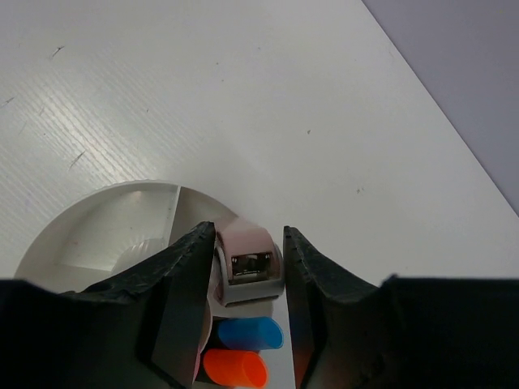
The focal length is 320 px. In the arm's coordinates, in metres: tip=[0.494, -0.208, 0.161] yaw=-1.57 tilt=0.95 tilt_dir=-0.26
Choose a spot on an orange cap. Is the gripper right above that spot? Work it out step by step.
Orange cap: pixel (229, 368)
Where the gripper would land: (246, 232)
Error right in the picture ~ 0.003 m
Error up in the picture ~ -0.081 m
Picture right, in the arm's axes = (cos(yaw), sin(yaw)) = (cos(-1.57), sin(-1.57)) = (0.001, -1.000)
Picture up, in the arm's axes = (-sin(yaw), cos(yaw)) = (1.000, 0.001)
Move = error right * picture right + error up * picture up = 0.003 * (0.001, -1.000) + (-0.081) * (1.000, 0.001) = (-0.081, -0.003) m
Target = tip + move = (0.494, -0.208) + (-0.081, -0.003) = (0.413, -0.211) m
Length of the move = sqrt((-0.081)**2 + (-0.003)**2) = 0.081 m
Lined up (within 0.02 m)? 0.081 >= 0.02, so no
